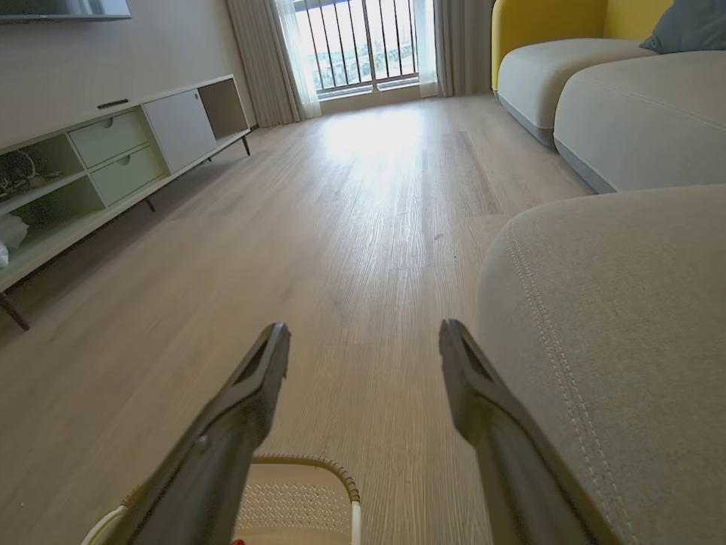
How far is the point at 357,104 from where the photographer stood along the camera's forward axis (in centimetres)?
333.0

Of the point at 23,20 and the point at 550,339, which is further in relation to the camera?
the point at 23,20

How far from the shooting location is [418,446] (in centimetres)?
59.0

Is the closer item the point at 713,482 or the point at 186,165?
the point at 713,482

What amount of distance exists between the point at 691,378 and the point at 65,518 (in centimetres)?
84.3

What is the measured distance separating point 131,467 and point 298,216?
101.7cm

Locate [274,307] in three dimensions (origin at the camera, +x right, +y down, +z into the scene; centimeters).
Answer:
(-23.1, 9.3, 98.2)

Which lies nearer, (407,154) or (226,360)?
(226,360)

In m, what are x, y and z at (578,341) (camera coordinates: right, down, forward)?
(0.156, 0.050, 0.271)

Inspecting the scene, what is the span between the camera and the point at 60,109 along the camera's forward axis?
5.085 ft

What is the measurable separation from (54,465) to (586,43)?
2.32m

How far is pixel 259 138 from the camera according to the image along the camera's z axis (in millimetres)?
3000

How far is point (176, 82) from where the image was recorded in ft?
7.54

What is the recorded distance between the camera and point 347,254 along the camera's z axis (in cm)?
114.7

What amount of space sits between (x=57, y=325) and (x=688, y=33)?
220.6 centimetres

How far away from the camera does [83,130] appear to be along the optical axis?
130.8 cm

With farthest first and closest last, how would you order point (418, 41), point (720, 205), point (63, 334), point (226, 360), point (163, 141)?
1. point (418, 41)
2. point (163, 141)
3. point (63, 334)
4. point (226, 360)
5. point (720, 205)

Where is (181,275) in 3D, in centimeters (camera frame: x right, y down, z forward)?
(-60.2, 1.2, 123.9)

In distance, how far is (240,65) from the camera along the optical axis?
307.1cm

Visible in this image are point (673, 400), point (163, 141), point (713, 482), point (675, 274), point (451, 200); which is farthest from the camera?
point (163, 141)

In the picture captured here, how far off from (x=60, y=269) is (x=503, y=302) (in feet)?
5.79

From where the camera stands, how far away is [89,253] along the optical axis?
1.59m

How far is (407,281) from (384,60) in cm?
290.8
